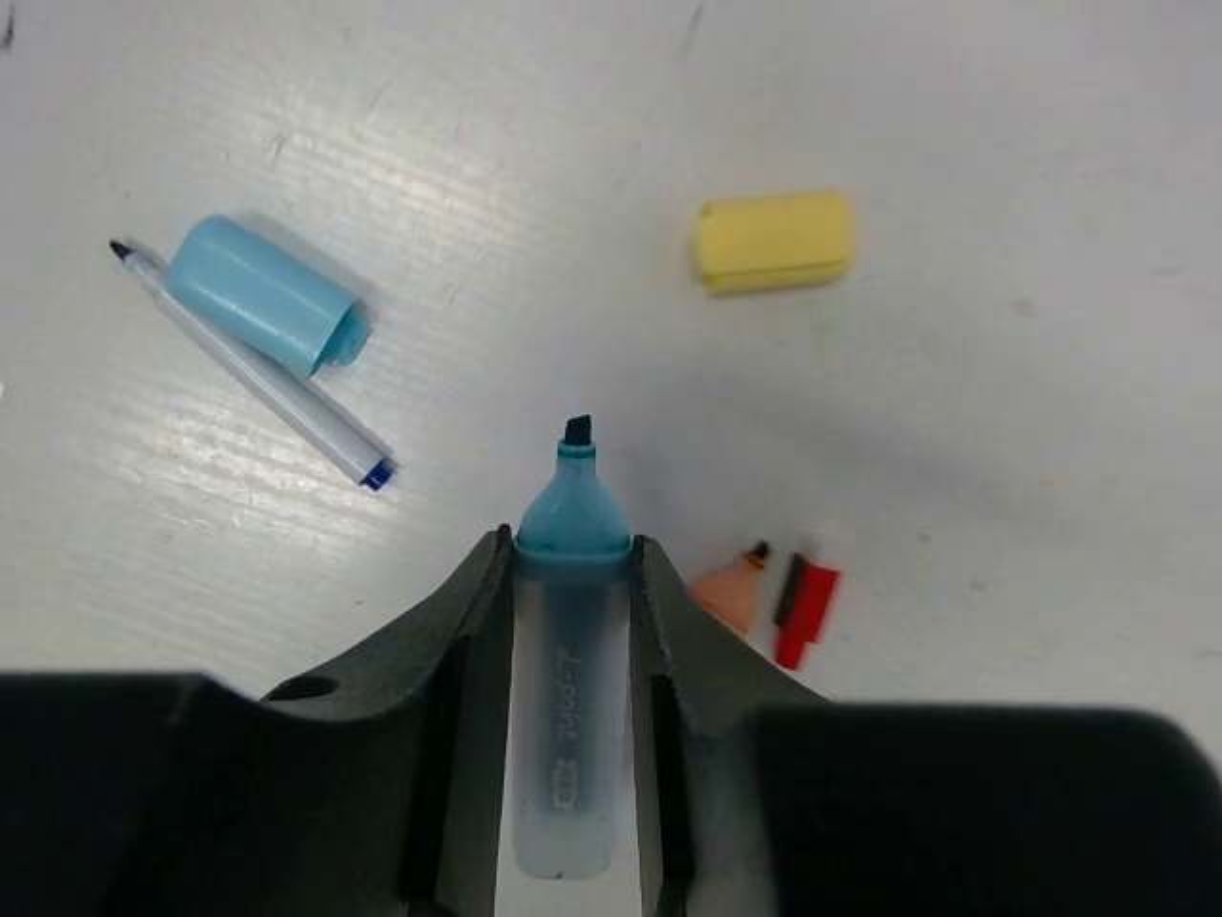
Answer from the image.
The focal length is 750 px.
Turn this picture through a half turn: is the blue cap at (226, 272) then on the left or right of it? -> Right
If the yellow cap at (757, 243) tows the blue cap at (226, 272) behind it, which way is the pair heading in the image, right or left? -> Right
